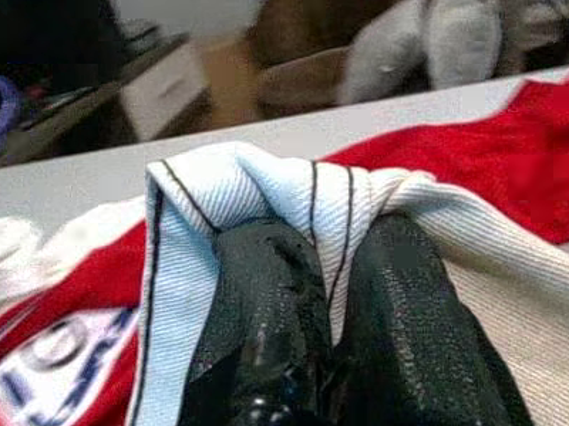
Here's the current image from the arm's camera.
What's the camera's distance to the surface at x=184, y=189 (centimeters)? Just the number.
9.7
Compute the depth of the surface at x=367, y=280 in camera coordinates. (Unit: centimeters) Just the number.
7.8
depth of the surface at x=282, y=324
(Unit: centimeters) Just the number.
6.7
what is distance of the surface at x=380, y=269 to the camera
(Unit: centimeters) Just the number.
7.7
distance camera the surface at x=192, y=225
(Unit: centimeters) Just the number.
9.7
